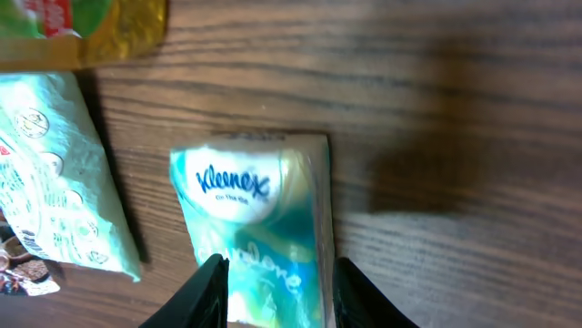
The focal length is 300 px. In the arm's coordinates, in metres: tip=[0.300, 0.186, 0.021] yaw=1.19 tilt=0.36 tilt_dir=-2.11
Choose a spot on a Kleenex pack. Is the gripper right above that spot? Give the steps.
Kleenex pack: pixel (259, 223)
Where the gripper would land: (288, 268)
Error right in the picture ~ -0.009 m
Error up in the picture ~ 0.016 m
Picture right, in the arm's axes = (cos(yaw), sin(yaw)) = (cos(1.19), sin(1.19)) = (0.372, 0.928)
Picture up, in the arm's axes = (-sin(yaw), cos(yaw)) = (-0.928, 0.372)
Move = error right * picture right + error up * picture up = -0.009 * (0.372, 0.928) + 0.016 * (-0.928, 0.372) = (-0.018, -0.002) m
Goal = tip + move = (0.300, 0.186) + (-0.018, -0.002) = (0.282, 0.184) m
Distance to move = sqrt((-0.018)**2 + (-0.002)**2) = 0.018 m
Lined up (within 0.02 m)? 0.018 < 0.02, so yes
